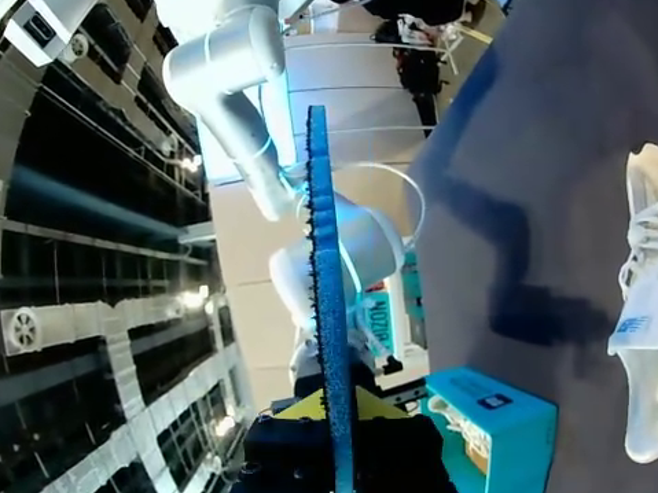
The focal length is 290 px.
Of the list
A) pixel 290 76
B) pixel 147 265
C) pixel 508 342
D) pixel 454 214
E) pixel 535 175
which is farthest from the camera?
pixel 147 265

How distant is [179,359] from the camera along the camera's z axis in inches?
218.80

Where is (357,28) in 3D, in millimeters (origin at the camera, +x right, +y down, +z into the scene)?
(256, -2282, 2375)

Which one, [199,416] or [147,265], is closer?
[147,265]

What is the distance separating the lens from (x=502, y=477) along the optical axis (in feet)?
0.91

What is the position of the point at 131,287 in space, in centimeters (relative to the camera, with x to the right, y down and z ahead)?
(-376.4, 66.8, 454.7)

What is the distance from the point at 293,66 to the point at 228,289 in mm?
2042

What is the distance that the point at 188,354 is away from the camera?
594.9 centimetres

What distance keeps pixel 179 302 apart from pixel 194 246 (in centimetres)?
139.5

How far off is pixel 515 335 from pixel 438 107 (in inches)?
90.52

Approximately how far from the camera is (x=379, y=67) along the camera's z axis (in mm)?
2349

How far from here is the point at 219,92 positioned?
0.38 meters

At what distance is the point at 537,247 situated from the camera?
0.38m

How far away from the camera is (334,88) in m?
2.31

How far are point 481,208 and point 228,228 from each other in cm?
198.2

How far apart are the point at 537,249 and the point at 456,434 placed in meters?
0.57

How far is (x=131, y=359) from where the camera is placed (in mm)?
4055

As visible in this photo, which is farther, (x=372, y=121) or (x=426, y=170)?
(x=372, y=121)

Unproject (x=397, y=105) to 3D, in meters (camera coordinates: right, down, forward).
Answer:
(0.590, -1.278, 2.331)

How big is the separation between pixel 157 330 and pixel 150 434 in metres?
2.14

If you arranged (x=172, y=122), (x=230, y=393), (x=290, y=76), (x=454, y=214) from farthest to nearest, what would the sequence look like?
(x=230, y=393) > (x=172, y=122) > (x=290, y=76) > (x=454, y=214)

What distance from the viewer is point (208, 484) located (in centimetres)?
495.2

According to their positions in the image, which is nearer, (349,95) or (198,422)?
(349,95)
